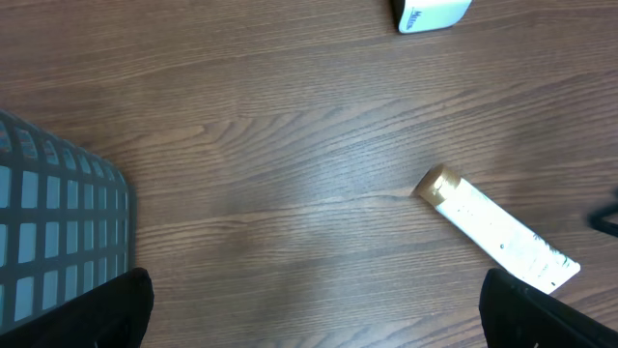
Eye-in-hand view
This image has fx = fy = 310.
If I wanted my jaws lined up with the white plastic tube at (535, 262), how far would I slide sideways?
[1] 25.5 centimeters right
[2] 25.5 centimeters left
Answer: [1] 25.5 centimeters right
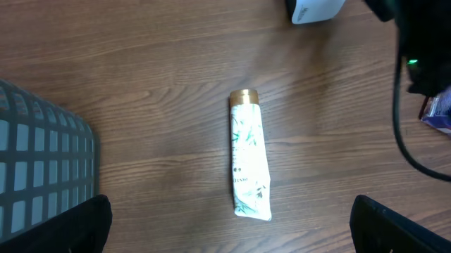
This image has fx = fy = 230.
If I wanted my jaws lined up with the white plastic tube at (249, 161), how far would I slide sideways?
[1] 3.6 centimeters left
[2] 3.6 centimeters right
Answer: [2] 3.6 centimeters right
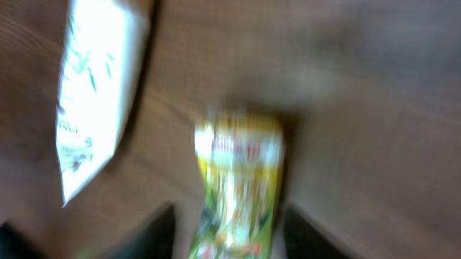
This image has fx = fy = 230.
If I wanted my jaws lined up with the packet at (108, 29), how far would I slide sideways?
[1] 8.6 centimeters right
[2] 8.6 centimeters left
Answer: [2] 8.6 centimeters left
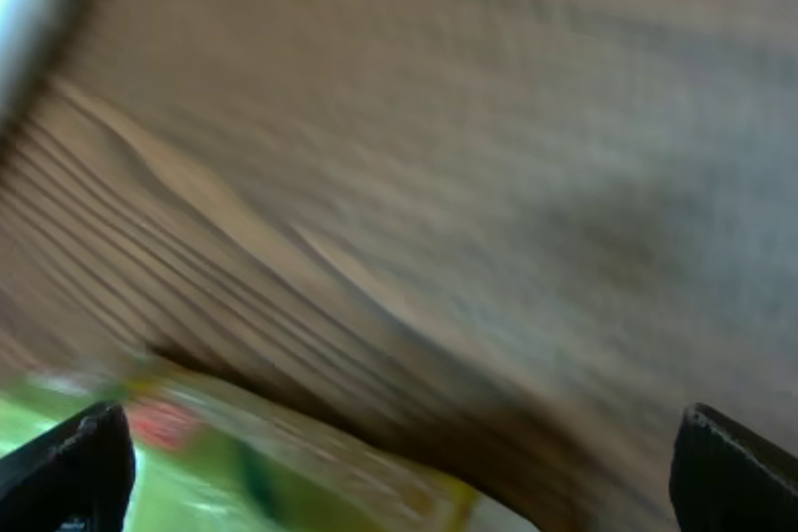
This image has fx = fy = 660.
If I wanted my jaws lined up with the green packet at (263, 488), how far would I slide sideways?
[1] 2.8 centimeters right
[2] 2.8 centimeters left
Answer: [2] 2.8 centimeters left
